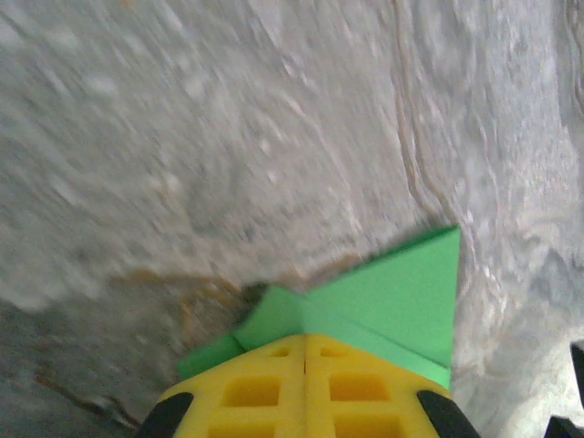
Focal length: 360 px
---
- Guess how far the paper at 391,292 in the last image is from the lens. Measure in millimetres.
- Roughly 109 mm
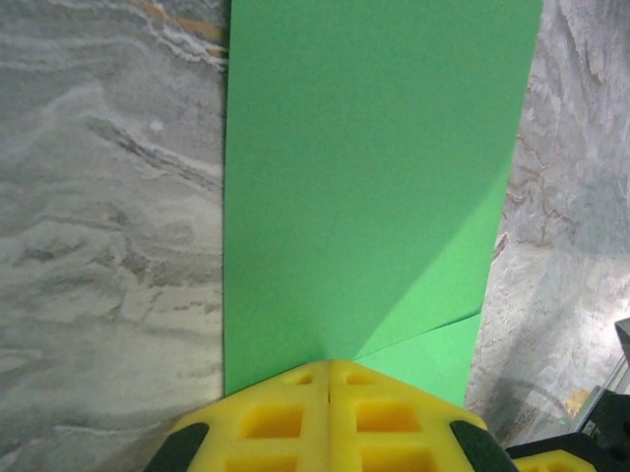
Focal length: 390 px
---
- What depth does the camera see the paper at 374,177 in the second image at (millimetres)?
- Roughly 91 mm
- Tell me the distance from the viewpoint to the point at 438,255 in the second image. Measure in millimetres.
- Roughly 119 mm
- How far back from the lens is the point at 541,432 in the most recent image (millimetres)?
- Roughly 253 mm
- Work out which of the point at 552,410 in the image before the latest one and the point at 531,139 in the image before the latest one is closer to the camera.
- The point at 531,139 in the image before the latest one
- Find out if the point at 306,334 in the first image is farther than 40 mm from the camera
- Yes
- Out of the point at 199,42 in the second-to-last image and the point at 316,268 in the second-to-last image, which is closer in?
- The point at 199,42 in the second-to-last image
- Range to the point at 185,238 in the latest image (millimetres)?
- Roughly 65 mm
